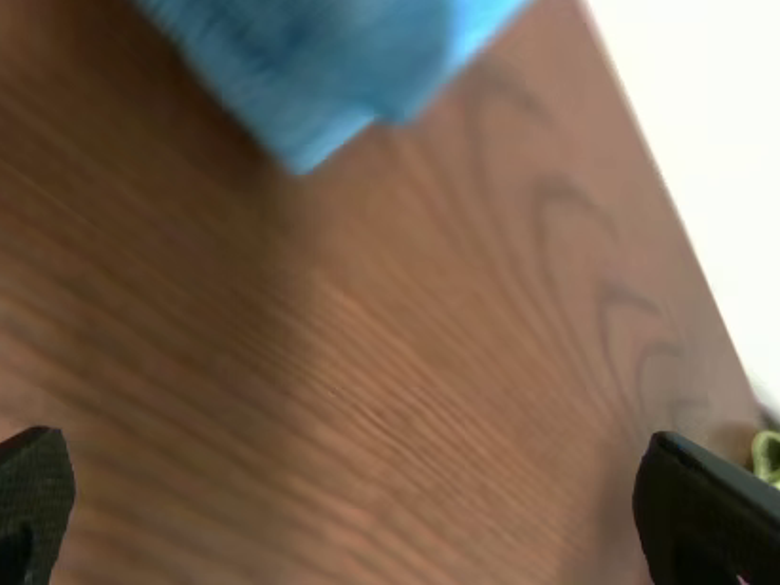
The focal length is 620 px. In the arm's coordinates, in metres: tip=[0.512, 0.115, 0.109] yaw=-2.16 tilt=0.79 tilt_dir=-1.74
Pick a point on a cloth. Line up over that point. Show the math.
Cloth: pixel (329, 2)
Where the gripper would land: (71, 304)
Offset right in the picture ≈ 0.057 m
Offset up in the picture ≈ 0.086 m
Picture right, in the arm's axes = (cos(yaw), sin(yaw)) = (cos(-2.16), sin(-2.16)) = (-0.556, -0.831)
Picture up, in the arm's axes = (-sin(yaw), cos(yaw)) = (0.831, -0.556)
Move = offset right · picture right + offset up · picture up = 0.057 · (-0.556, -0.831) + 0.086 · (0.831, -0.556) = (0.040, -0.095) m
Goal = tip + move = (0.512, 0.115) + (0.040, -0.095) = (0.552, 0.020) m
Length of the move = √(0.040² + (-0.095)²) = 0.103 m
Lined up before moving (within 0.02 m)? 0.103 ≥ 0.02, so no
